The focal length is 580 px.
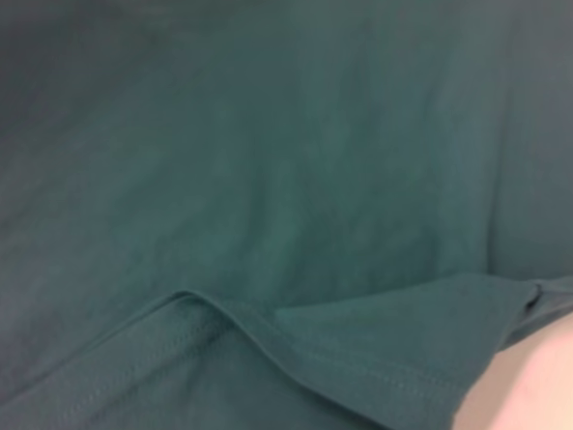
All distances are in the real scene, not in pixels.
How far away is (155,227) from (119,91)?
63mm

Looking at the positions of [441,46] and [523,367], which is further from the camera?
[441,46]

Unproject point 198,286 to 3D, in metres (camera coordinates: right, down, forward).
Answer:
(-0.033, 0.027, 0.220)

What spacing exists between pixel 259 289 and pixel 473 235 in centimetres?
10.3

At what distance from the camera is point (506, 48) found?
1.044ft

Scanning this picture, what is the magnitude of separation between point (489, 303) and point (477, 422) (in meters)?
0.047

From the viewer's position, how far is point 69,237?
0.709 ft

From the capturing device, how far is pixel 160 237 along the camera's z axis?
8.85 inches

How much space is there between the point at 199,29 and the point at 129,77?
0.042 meters

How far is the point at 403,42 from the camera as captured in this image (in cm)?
30.0

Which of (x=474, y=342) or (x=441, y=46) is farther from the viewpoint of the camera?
(x=441, y=46)

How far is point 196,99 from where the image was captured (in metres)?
0.254

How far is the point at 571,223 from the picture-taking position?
280 millimetres

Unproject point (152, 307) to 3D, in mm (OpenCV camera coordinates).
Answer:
(-48, 34, 213)

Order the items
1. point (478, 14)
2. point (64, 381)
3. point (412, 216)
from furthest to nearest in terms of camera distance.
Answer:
point (478, 14) > point (412, 216) > point (64, 381)

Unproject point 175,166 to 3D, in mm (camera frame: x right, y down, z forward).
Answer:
(-45, -20, 238)

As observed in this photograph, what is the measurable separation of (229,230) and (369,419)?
8.9cm

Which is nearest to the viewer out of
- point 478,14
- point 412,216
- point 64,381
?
point 64,381

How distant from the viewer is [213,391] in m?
0.206

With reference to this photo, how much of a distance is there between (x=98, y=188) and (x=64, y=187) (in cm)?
1.2

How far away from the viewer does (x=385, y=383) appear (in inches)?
8.48

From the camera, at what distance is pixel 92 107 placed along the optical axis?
0.787 ft
